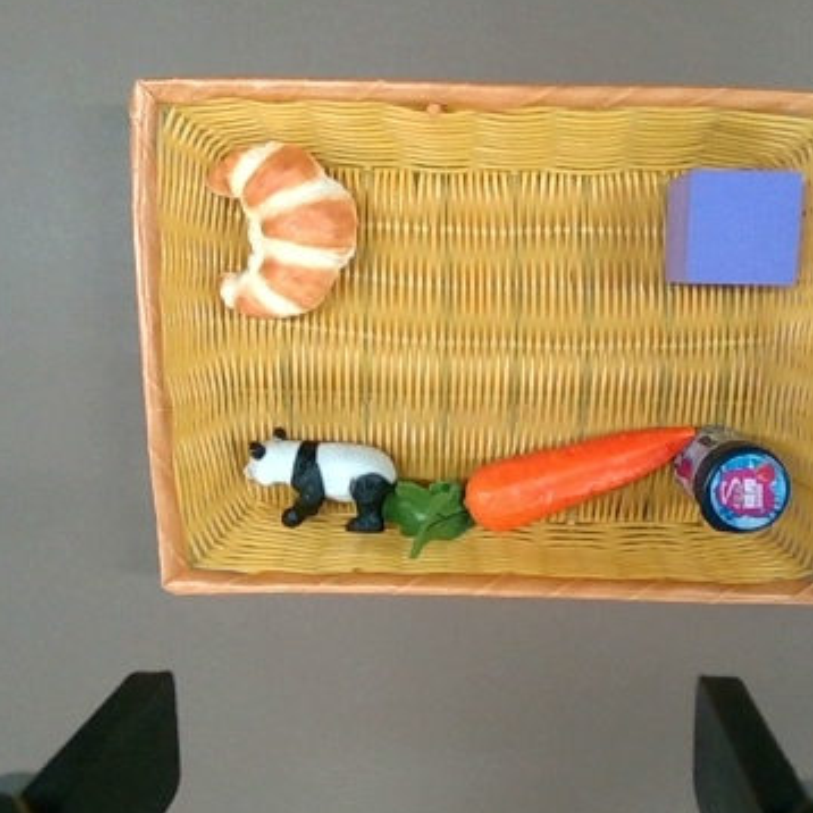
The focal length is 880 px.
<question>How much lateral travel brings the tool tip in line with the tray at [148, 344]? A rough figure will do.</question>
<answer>18 cm to the left.</answer>
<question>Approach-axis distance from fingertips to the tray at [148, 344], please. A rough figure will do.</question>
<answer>32 cm.</answer>
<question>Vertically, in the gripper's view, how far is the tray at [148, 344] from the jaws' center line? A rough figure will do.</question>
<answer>6 cm up.</answer>
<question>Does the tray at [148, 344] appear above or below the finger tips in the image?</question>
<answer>Above.</answer>
